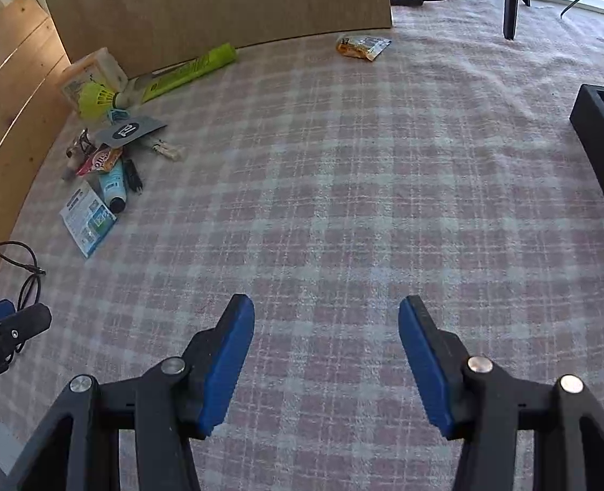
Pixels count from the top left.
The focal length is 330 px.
Comparing the point at (283,162) and the point at (435,187), the smaller distance from the camera belongs to the point at (435,187).
Comparing the point at (438,220) and the point at (187,227), the smaller distance from the camera belongs to the point at (438,220).
Comparing the point at (244,157) and the point at (388,463), the smaller distance from the camera belongs to the point at (388,463).
